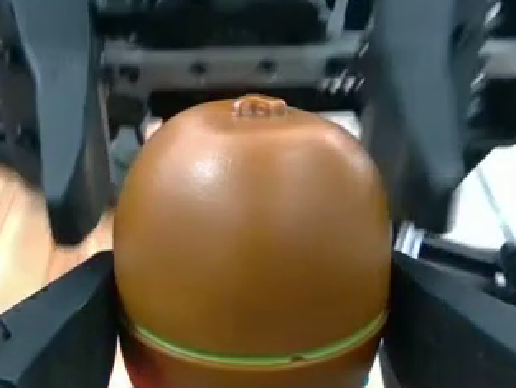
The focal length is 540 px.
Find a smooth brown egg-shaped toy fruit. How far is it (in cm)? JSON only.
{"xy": [251, 215], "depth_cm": 8.0}
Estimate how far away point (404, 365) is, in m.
0.09
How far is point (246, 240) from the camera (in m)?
0.08
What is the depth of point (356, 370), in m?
0.09
